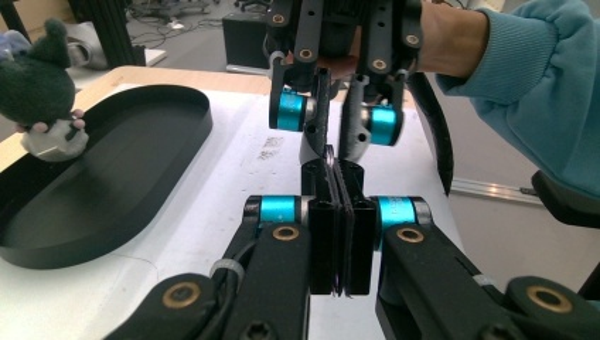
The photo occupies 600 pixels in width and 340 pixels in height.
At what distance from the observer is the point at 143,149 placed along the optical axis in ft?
1.27

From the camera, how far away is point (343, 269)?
0.262ft

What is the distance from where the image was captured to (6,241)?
0.902 feet

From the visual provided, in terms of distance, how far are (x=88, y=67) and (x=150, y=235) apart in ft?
7.17

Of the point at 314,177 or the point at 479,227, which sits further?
the point at 479,227

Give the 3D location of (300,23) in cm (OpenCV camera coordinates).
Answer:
(0.0, -6.6, 13.8)

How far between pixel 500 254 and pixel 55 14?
345.5 centimetres

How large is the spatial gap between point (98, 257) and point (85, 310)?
48mm

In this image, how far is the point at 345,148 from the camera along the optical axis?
5.10 inches

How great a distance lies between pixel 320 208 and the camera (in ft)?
0.26

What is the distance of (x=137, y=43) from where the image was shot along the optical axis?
2.56 m

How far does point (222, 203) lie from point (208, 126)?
0.13 metres

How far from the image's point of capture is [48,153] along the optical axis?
297 millimetres

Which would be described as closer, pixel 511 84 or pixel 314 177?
pixel 314 177

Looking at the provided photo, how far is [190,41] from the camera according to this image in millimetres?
2639

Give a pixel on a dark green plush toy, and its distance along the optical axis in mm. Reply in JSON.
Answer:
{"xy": [36, 85], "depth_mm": 267}

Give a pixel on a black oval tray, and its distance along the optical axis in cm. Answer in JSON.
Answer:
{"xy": [106, 184], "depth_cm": 33.6}

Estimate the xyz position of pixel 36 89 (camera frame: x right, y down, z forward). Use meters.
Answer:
(-0.232, -0.070, 0.268)
